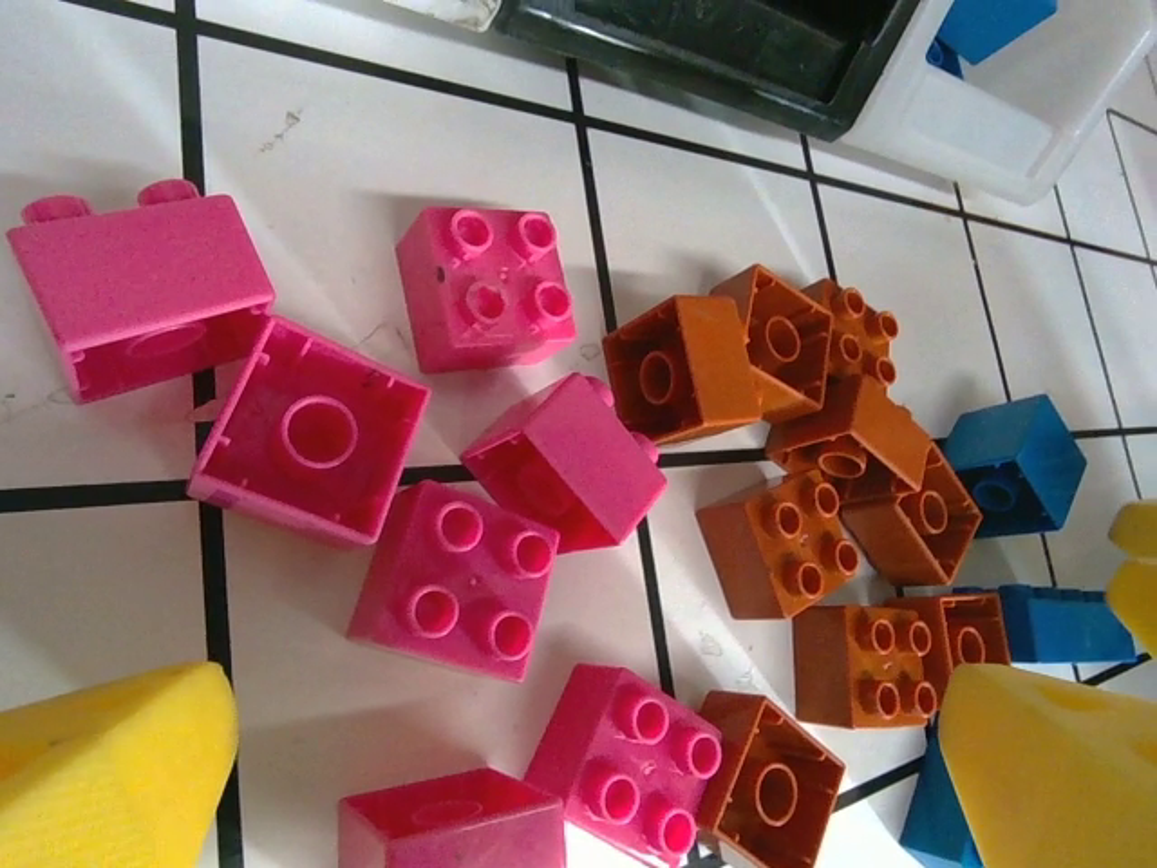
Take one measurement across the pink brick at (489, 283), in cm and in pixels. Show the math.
Physical size: about 3.6 cm
Edges: (405, 299), (561, 270)
Size in pixels = sqrt((561 - 405)^2 + (299 - 270)^2) = 159 px
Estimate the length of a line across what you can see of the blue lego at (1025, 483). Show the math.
Physical size: about 4.6 cm
Edges: (996, 408), (1044, 530)
Size in pixels = sqrt((1044 - 996)^2 + (530 - 408)^2) = 131 px
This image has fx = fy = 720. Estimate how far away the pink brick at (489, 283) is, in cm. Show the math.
Distance from the camera = focal length * physical size / size in pixels = 720 * 3.6 / 159 = 16.3 cm
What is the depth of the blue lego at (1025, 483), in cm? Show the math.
Distance from the camera = focal length * physical size / size in pixels = 720 * 4.6 / 131 = 25.3 cm
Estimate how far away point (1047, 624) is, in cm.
21.7
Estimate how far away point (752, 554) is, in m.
0.182
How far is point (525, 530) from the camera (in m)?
0.140
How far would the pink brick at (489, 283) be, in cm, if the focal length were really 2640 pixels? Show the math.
Distance from the camera = focal length * physical size / size in pixels = 2640 * 3.6 / 159 = 59.8 cm
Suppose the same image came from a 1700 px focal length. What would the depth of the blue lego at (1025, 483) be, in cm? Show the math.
Distance from the camera = focal length * physical size / size in pixels = 1700 * 4.6 / 131 = 59.7 cm
